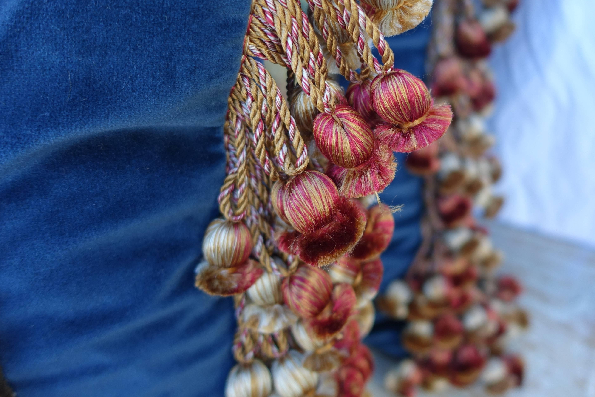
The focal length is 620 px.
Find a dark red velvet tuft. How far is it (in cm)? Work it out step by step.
Pixel: (328, 235)
Opposite edges: (287, 252), (365, 214)
Size in pixels = sqrt((365 - 287)^2 + (252 - 214)^2) = 87 px
Actual size: about 2.2 cm
Distance = focal length * actual size / size in pixels = 620 * 2.2 / 87 = 15.7 cm
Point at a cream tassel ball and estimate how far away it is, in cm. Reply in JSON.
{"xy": [406, 9], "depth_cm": 15.7}
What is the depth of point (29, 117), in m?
0.144
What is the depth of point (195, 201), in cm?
17.9
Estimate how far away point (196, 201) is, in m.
0.180
